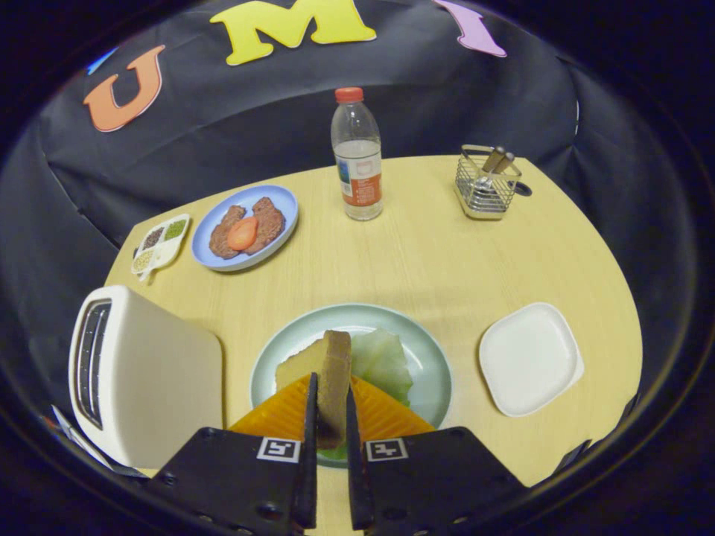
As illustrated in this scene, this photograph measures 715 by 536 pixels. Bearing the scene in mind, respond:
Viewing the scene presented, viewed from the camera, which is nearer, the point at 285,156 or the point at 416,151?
the point at 285,156

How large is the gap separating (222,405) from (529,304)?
0.412m

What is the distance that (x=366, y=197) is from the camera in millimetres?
337

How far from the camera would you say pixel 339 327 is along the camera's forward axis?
261mm

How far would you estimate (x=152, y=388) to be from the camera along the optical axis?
0.368 feet

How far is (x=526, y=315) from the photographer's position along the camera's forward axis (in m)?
0.243

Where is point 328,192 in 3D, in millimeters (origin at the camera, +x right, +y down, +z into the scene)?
(-53, -169, 444)

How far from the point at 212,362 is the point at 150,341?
0.313 ft

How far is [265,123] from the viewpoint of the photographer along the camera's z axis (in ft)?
1.487

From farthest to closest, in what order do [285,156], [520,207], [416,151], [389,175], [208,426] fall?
[416,151] > [285,156] > [389,175] > [520,207] > [208,426]

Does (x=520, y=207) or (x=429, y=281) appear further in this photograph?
(x=520, y=207)

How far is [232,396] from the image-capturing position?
0.713 feet

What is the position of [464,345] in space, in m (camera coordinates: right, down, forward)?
(0.124, 0.099, 0.242)

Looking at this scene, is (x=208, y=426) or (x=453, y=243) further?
(x=453, y=243)

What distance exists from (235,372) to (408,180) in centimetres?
47.4

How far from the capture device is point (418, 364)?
22.5 cm

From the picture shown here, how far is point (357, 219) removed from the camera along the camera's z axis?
0.382 m

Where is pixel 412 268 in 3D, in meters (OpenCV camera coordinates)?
(0.075, 0.000, 0.318)

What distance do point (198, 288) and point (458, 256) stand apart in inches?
15.99

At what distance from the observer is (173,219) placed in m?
0.428

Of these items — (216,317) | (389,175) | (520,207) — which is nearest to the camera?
(216,317)

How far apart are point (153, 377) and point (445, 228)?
0.425 m

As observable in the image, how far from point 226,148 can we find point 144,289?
17.45 inches
